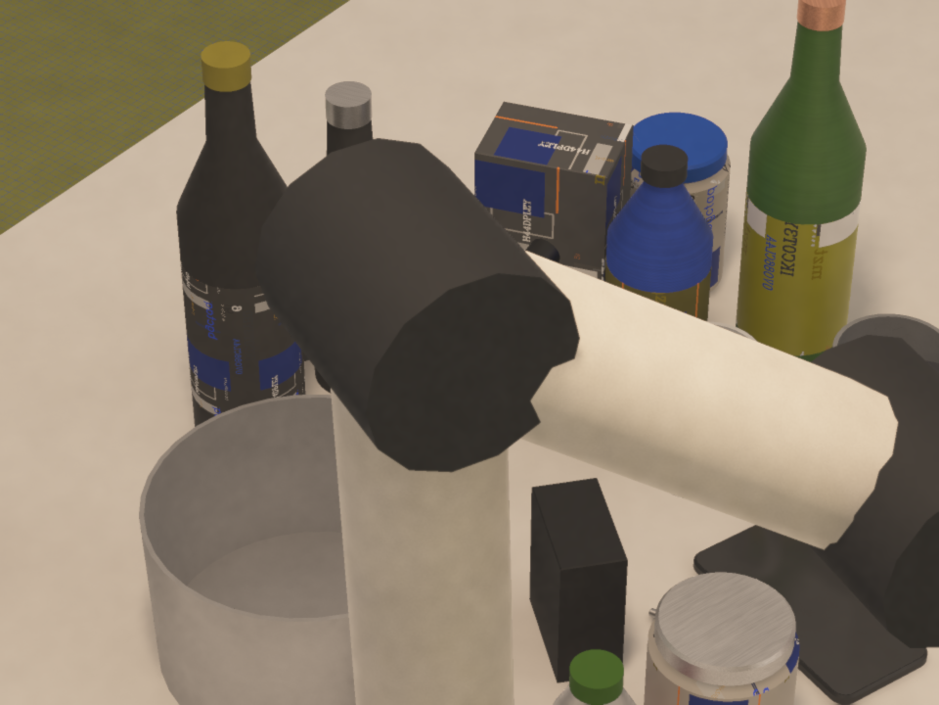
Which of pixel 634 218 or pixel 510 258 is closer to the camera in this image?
pixel 510 258

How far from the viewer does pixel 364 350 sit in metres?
0.919

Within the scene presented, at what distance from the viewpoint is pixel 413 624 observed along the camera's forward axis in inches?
40.58

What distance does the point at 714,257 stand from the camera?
1913mm

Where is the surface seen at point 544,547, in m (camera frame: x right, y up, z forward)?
(0.045, -0.118, 1.620)

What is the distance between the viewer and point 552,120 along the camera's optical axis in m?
1.811

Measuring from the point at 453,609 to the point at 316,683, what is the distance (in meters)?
0.540

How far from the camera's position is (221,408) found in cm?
176.5

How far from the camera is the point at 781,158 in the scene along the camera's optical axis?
1.732 meters

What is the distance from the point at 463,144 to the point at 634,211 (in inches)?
14.84

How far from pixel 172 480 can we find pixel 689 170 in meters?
0.444

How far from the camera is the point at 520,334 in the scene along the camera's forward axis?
93.8 centimetres

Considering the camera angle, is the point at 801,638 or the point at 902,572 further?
the point at 801,638

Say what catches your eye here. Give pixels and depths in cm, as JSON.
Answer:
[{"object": "box", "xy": [576, 573], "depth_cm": 158.3}, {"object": "phone", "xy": [822, 614], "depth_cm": 167.4}]

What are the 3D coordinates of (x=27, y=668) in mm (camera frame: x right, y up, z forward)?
(-271, -194, 1650)

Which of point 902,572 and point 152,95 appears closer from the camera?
point 902,572

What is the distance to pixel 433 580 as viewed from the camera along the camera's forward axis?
1015 millimetres

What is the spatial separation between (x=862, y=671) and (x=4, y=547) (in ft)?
1.812
